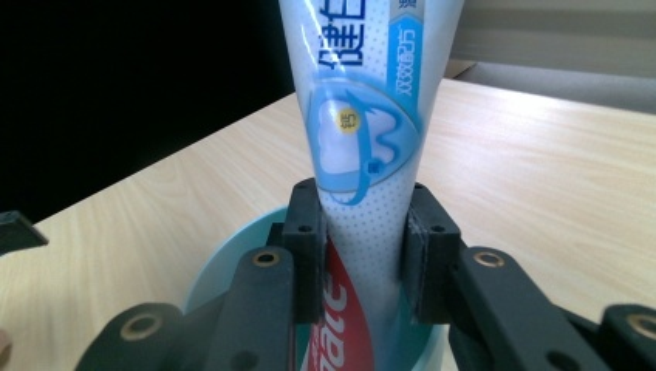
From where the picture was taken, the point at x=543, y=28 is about one hundred fourteen centimetres away.
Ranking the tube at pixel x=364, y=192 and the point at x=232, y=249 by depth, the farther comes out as the point at x=232, y=249.
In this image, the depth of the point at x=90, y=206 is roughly thirty-nine centimetres.
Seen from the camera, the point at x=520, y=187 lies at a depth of twenty-six centimetres.
